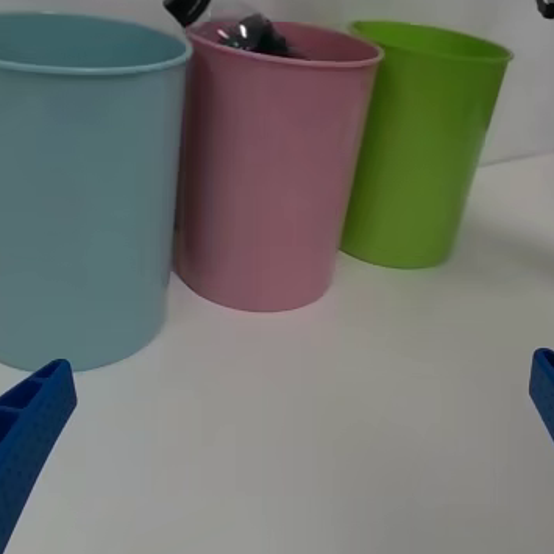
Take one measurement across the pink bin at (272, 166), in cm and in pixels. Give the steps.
Actual span ≈ 25.2 cm
Edge pixels: (264, 311), (286, 23)
Span in pixels = sqrt((286 - 264)^2 + (311 - 23)^2) = 289 px
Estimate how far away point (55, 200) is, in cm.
35.9
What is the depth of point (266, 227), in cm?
46.8
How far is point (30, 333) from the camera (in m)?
0.391
